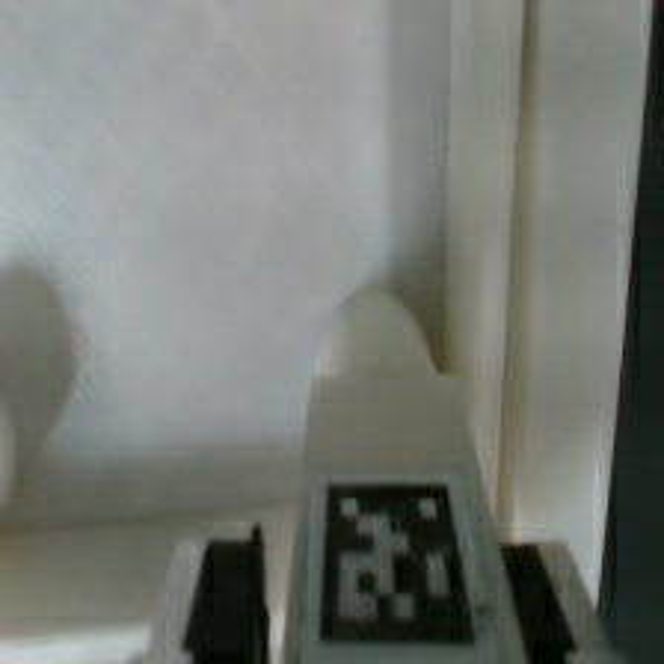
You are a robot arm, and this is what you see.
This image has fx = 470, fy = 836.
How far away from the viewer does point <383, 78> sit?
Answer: 11.2 centimeters.
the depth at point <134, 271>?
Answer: 12.0 centimeters.
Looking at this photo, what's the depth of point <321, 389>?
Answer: 8.5 centimeters.
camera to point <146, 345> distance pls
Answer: 12.4 centimeters.
